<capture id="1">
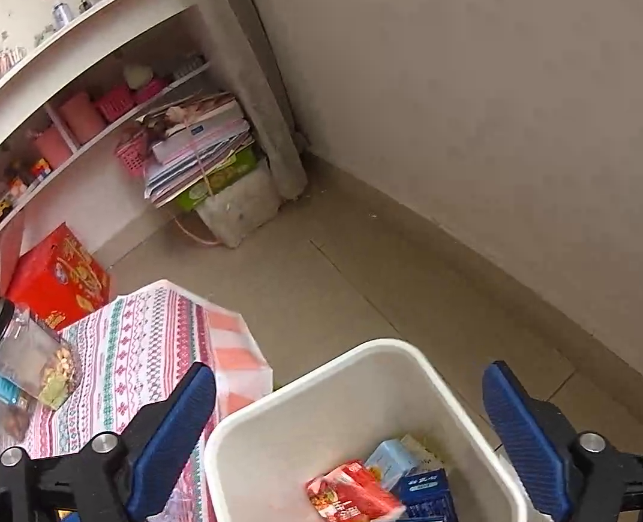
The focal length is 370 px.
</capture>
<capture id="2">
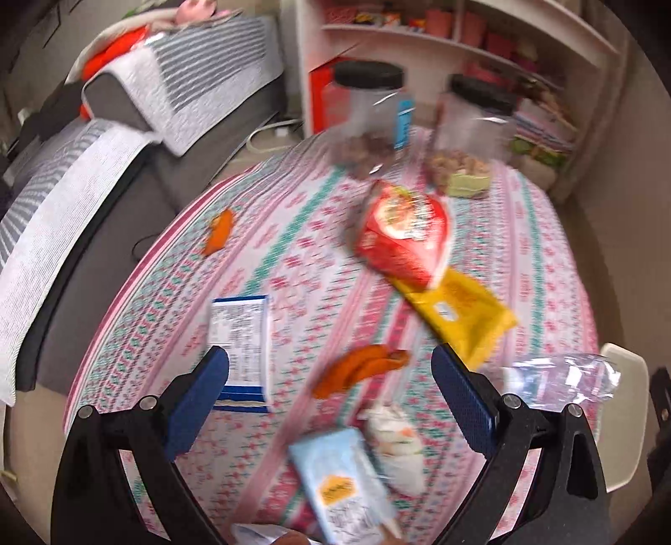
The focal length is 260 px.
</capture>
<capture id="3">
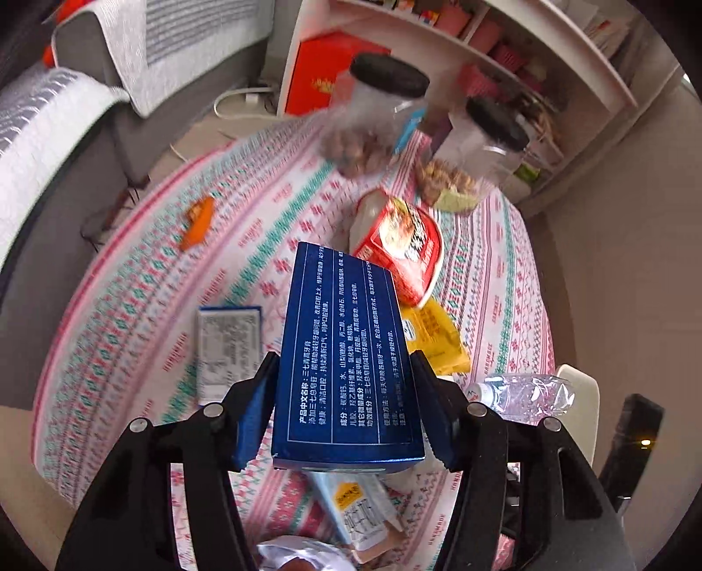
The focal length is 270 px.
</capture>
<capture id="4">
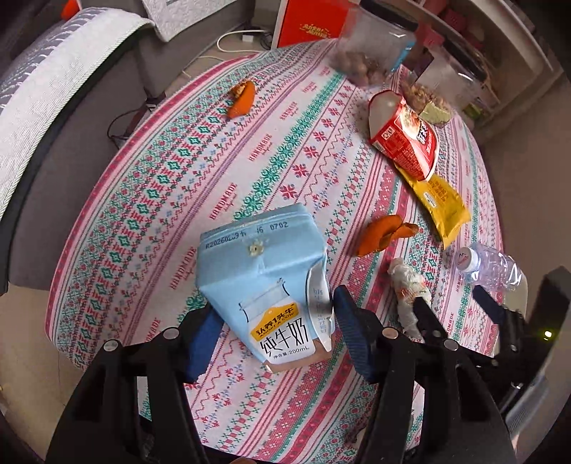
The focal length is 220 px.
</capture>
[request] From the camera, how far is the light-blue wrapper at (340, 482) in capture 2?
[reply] roughly 5.4 in
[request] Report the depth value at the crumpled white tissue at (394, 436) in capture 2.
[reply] roughly 6.4 in
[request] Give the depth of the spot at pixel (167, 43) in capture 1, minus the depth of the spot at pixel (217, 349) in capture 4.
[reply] 30.0 in
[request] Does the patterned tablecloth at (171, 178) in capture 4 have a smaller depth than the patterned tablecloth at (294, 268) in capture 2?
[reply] yes
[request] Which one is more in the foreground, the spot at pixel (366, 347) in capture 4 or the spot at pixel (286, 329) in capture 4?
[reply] the spot at pixel (366, 347) in capture 4
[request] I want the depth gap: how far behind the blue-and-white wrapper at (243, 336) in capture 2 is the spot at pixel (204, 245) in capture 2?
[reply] roughly 3.0 in
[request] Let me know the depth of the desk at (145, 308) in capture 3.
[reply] roughly 8.2 in
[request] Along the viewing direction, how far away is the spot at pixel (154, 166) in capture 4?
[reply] roughly 7.6 in
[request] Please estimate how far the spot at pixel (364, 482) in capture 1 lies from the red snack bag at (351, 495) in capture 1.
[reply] roughly 0.8 in
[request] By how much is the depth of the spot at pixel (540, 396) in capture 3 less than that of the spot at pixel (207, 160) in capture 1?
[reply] 25.3 in
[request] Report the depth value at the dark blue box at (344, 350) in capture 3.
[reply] roughly 4.6 in
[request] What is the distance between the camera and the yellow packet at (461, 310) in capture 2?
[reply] roughly 8.9 in
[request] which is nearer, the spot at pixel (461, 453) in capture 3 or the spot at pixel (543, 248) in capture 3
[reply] the spot at pixel (461, 453) in capture 3
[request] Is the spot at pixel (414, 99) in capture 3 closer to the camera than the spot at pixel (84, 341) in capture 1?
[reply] yes
